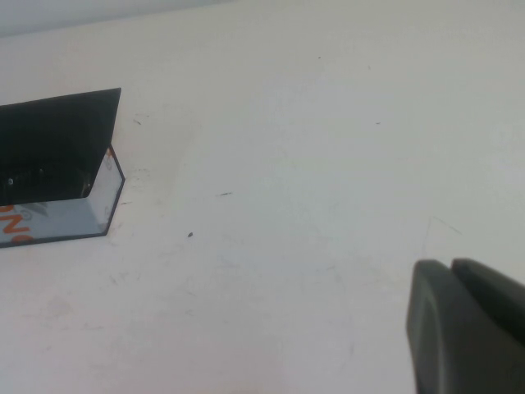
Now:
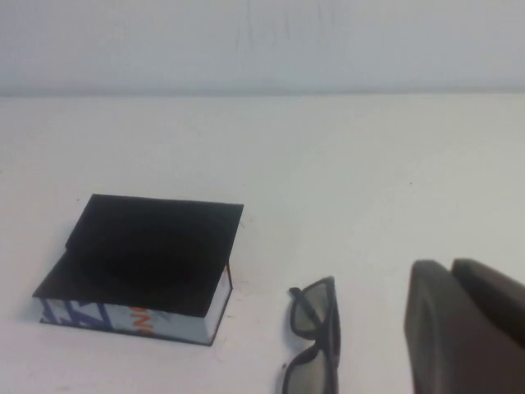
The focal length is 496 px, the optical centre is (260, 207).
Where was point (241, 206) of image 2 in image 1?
[118, 89]
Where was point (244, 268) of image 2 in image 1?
[140, 158]
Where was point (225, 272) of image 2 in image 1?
[109, 155]
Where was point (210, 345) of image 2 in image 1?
[104, 234]
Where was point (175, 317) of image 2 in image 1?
[52, 206]
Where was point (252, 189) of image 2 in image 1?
[144, 88]
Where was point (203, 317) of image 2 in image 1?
[84, 197]
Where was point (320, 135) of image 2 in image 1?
[215, 29]
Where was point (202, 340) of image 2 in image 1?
[93, 230]
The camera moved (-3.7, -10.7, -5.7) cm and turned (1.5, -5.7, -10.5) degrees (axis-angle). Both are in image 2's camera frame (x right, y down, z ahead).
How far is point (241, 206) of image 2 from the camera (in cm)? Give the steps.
Same point in image 1: (118, 89)
Lens distortion: small
Corrected for the turn = (118, 89) rotated by (-1.5, 5.7, 10.5) degrees = (192, 86)
Parallax in y = 86 - 206 = -120 px
Pixels from centre = 86 - 207 = -121 px
Depth = (focal length * move down - pixels from centre * move ahead) / parallax = (496 * (-10.7) - (-121) * (-5.7)) / (-120) = (-5307.2 - 689.7) / (-120) = -5996.9 / (-120) = 50.0 cm
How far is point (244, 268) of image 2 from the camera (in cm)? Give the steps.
Same point in image 1: (140, 158)
Lens distortion: small
Corrected for the turn = (140, 158) rotated by (-1.5, 5.7, 10.5) degrees = (201, 156)
Parallax in y = 156 - 268 = -112 px
Pixels from centre = 156 - 207 = -51 px
Depth = (focal length * move down - pixels from centre * move ahead) / parallax = (496 * (-10.7) - (-51) * (-5.7)) / (-112) = (-5307.2 - 290.7) / (-112) = -5597.9 / (-112) = 50.0 cm
